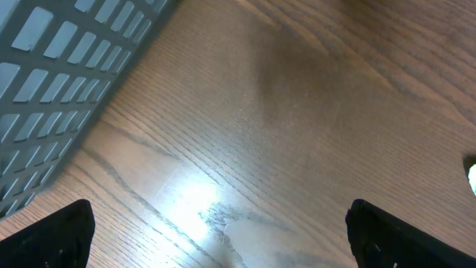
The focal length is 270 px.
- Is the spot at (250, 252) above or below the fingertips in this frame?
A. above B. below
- B
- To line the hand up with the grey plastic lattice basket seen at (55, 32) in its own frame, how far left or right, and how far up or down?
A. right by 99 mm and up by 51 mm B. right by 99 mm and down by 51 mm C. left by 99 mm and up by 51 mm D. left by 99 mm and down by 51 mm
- C
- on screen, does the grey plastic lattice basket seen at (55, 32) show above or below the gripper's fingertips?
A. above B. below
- A
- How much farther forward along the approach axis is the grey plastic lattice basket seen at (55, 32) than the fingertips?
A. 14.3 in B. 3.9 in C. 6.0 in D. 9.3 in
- B
